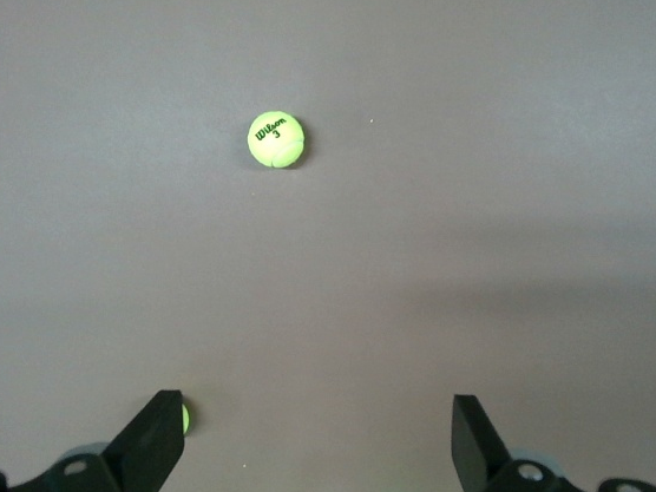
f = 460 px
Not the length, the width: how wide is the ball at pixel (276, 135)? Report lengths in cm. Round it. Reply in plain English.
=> From the image, the width of the ball at pixel (276, 135) is estimated at 7 cm.
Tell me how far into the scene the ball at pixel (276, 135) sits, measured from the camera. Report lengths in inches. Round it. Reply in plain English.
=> Seen from the camera, the ball at pixel (276, 135) lies at a depth of 21 in.
